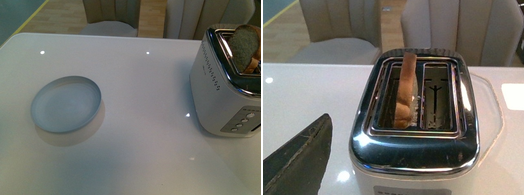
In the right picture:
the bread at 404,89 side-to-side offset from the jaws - 2cm to the left
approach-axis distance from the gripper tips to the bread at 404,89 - 19cm
